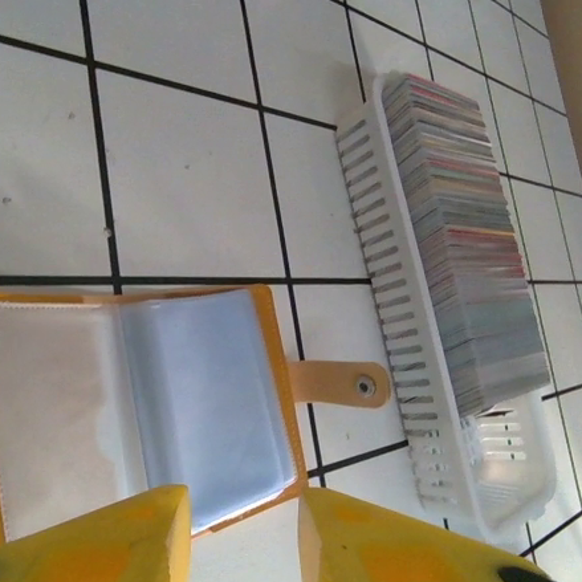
Operator: With a tolerance of 2 inches, is the gripper pointed at the credit cards seen at x=471, y=239? Answer yes or no.
Robot: No
Operator: Looking at this frame, should the TCP go left to align with the white tray seen at x=385, y=265? Answer yes or no.
Robot: No
Operator: Within 1 inch, is the end effector aimed at the open card holder seen at x=125, y=398? Answer yes or no.
Robot: No
